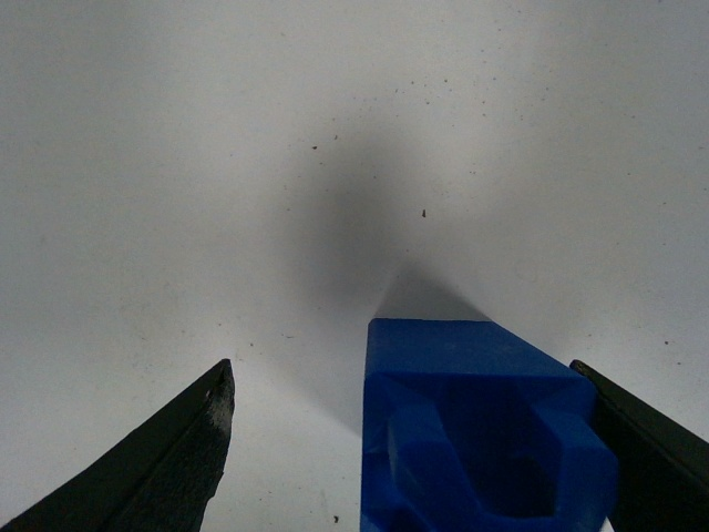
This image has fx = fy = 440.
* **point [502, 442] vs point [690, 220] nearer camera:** point [502, 442]
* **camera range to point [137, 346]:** 157 millimetres
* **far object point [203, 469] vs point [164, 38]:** point [164, 38]
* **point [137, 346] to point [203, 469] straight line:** 89 millimetres
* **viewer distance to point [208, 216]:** 153 millimetres
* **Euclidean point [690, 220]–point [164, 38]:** 188 millimetres
